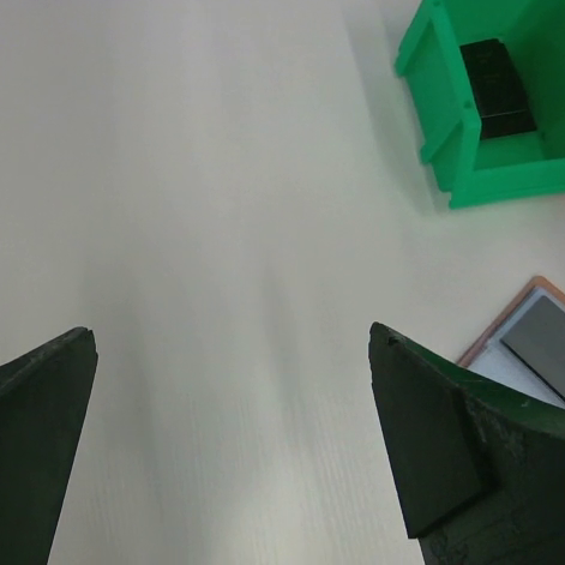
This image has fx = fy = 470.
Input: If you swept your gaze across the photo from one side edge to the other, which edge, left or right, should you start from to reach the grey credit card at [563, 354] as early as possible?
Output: right
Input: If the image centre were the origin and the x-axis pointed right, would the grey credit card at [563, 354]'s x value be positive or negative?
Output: positive
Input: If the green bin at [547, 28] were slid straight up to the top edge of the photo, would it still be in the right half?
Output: yes
